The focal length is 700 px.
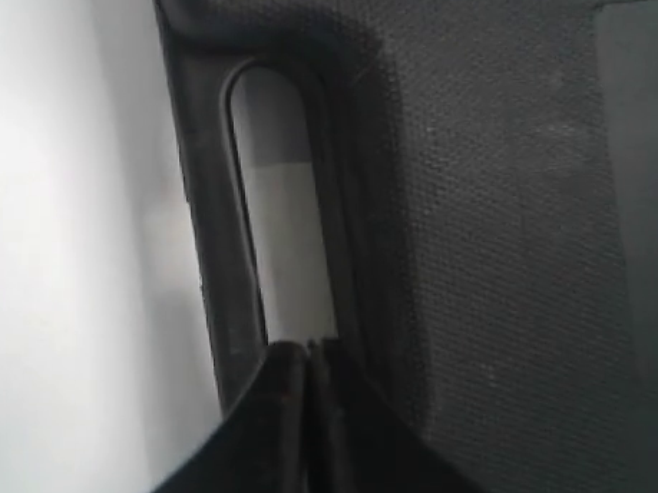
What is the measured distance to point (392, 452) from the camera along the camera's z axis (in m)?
0.081

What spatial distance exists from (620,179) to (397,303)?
0.065 metres

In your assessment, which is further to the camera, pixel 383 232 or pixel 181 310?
pixel 181 310

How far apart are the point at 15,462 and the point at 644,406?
0.569ft

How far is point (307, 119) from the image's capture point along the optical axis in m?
0.202

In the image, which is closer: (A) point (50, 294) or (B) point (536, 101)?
(B) point (536, 101)

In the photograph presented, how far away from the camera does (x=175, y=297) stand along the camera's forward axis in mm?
210

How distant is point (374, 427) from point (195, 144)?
4.14 inches

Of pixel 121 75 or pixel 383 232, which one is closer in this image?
pixel 383 232

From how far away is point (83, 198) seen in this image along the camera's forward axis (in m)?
0.201

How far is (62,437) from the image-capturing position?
20.5cm

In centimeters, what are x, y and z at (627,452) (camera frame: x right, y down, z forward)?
(7.7, 5.3, 18.8)

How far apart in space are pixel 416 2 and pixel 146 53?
0.268ft

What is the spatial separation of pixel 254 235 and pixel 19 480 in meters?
0.098

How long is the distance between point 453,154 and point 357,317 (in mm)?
49

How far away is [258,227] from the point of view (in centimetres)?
21.5

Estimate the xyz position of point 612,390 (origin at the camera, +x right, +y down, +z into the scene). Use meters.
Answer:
(0.073, 0.037, 0.186)

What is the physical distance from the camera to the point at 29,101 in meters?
0.195

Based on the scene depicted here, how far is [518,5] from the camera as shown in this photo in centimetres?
17.2

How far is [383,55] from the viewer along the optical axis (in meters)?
0.165

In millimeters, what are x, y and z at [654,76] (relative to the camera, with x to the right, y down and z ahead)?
(82, -43, 183)
